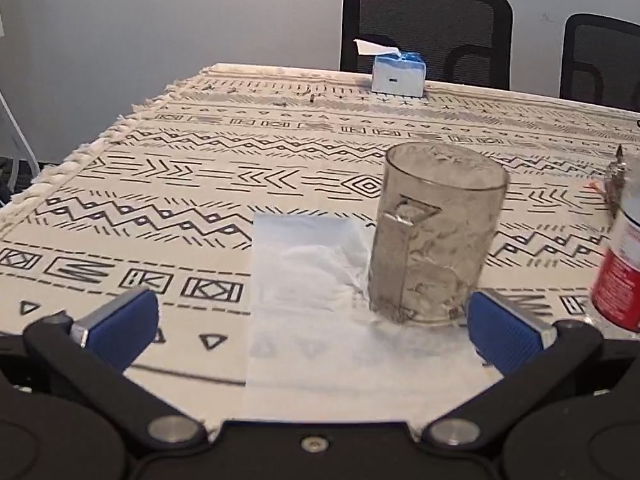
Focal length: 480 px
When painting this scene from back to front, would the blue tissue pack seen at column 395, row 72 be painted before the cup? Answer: yes
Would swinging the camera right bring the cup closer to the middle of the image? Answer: yes
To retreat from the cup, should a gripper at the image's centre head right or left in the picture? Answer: left
